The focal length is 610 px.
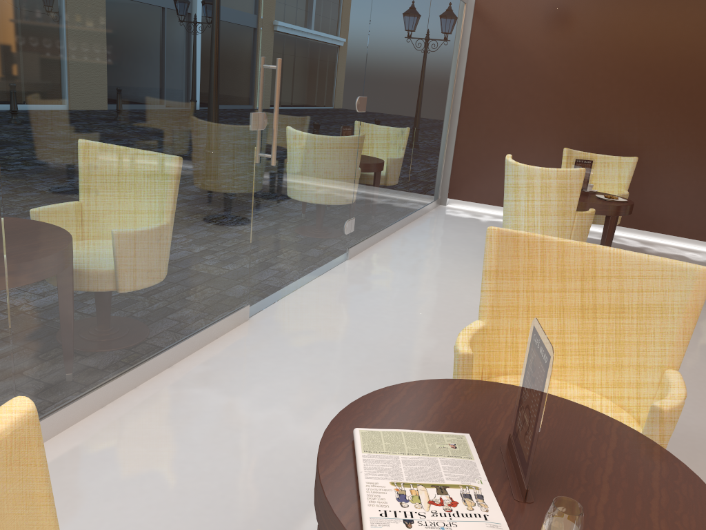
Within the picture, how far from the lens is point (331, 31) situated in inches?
162

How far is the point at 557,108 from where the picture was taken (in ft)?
24.3

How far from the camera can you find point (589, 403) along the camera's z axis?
2.15m

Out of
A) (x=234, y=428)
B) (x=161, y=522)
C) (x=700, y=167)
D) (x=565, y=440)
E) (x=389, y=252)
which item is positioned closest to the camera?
(x=565, y=440)

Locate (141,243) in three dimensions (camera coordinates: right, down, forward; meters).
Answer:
(-0.94, -0.09, 2.73)

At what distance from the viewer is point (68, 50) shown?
7.09 feet

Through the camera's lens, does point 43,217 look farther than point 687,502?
Yes

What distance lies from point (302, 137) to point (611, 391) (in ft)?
8.38

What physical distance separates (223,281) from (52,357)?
1.19 m

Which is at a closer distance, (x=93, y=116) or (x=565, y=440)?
(x=565, y=440)

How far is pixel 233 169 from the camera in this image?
10.8ft

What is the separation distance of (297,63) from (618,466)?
10.00 feet

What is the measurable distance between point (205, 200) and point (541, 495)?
7.61ft

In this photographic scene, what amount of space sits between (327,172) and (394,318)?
4.00 feet

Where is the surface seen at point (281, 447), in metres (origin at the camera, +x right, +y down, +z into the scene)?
(-0.29, 0.75, 2.52)

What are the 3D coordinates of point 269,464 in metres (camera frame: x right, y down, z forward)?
(-0.33, 0.78, 2.40)

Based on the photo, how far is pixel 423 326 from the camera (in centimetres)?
396

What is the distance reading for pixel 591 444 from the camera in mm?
1488

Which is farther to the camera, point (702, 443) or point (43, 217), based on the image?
point (702, 443)

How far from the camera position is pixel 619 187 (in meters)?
6.30

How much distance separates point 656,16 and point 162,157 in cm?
627

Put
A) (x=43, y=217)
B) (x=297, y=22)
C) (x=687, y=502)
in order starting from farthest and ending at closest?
(x=297, y=22), (x=43, y=217), (x=687, y=502)

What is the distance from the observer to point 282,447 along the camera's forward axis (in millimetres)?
2519
